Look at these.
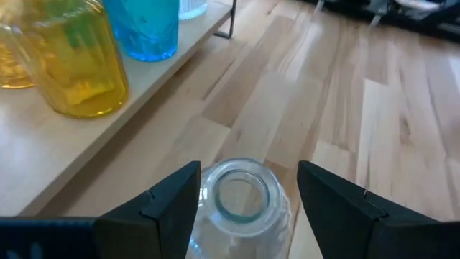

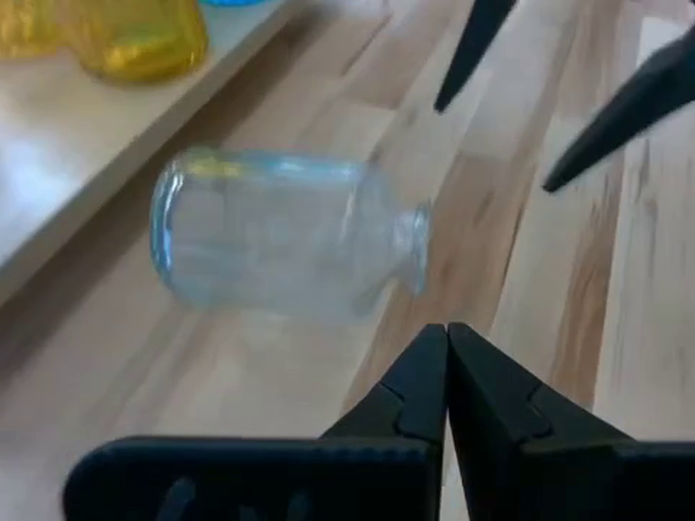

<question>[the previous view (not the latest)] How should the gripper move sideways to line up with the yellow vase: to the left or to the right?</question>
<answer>Left.</answer>
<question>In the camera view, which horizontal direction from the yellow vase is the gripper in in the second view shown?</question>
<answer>Right.</answer>
